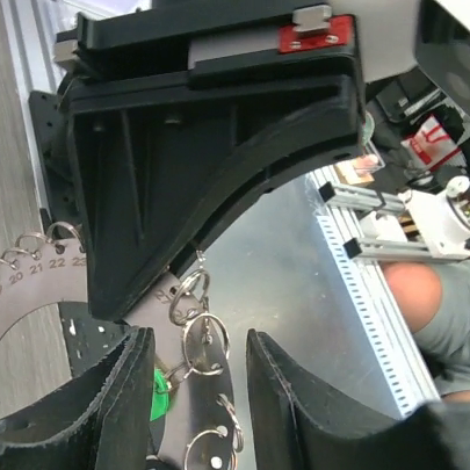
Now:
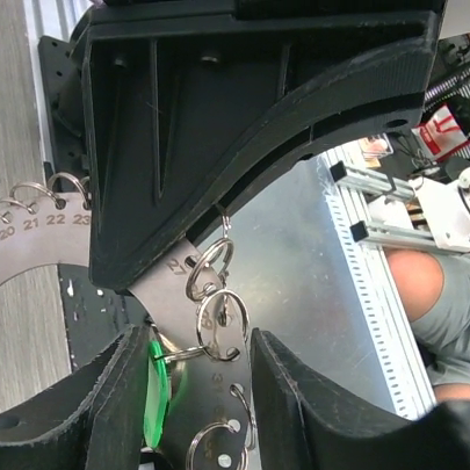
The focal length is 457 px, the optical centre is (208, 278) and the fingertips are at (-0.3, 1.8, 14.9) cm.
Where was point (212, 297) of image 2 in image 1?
[195, 321]
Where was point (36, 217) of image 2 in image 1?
[40, 262]
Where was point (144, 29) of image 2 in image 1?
[115, 102]
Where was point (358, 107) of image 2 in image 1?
[300, 150]
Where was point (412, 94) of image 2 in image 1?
[343, 136]
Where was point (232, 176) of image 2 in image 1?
[202, 217]
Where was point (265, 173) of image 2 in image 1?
[231, 210]
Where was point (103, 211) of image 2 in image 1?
[96, 254]
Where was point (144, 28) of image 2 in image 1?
[115, 102]
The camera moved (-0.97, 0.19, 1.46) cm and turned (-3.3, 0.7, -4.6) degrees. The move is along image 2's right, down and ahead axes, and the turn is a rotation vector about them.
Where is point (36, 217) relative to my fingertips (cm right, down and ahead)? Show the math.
Match in image 1: (40, 262)
Lens distortion: small
Without the rotation = (40, 262) rotated by (3.3, -0.7, 4.6) degrees = (36, 222)
Parallax in y = 222 - 217 = 5 px, too small to triangulate
Estimated depth: about 16.8 cm
Right of the camera = (x - centre x) * depth / focal length = (36 - 208) * 16.8 / 457 = -6.3 cm
Down from the camera = (y - centre y) * depth / focal length = (217 - 278) * 16.8 / 457 = -2.2 cm
Offset = (right, down, depth) - fingertips = (-6.3, -2.2, 16.8) - (-0.3, 1.8, 14.9) = (-6.0, -4.0, 1.9) cm
Between the fingers? no
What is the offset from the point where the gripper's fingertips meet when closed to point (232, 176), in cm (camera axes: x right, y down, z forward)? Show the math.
Match in image 1: (202, 217)
Lens distortion: small
Without the rotation = (202, 217) rotated by (3.3, -0.7, 4.6) degrees = (202, 189)
Parallax in x = 202 - 232 = -30 px
Pixels from centre = 202 - 208 = -6 px
Depth = (focal length * move right - pixels from centre * move ahead) / parallax = (457 * (-0.97) - (-6) * 1.46) / (-30) = (-443.29 - (-8.76)) / (-30) = -434.53 / (-30) = 14.5 cm
Right of the camera = (x - centre x) * depth / focal length = (232 - 208) * 14.5 / 457 = 0.8 cm
Down from the camera = (y - centre y) * depth / focal length = (176 - 278) * 14.5 / 457 = -3.2 cm
Offset = (right, down, depth) - fingertips = (0.8, -3.2, 14.5) - (-0.3, 1.8, 14.9) = (1.1, -5.0, -0.4) cm
Between the fingers? no
